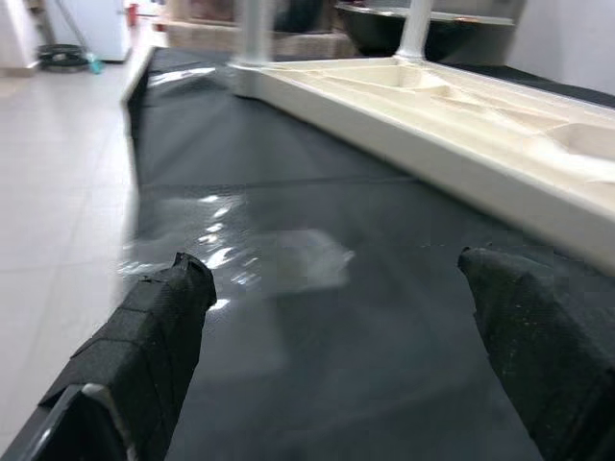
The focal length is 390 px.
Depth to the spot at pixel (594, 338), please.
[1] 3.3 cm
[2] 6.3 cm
2
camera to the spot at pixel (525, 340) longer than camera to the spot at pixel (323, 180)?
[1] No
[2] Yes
1
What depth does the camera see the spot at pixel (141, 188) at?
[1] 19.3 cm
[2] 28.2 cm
2
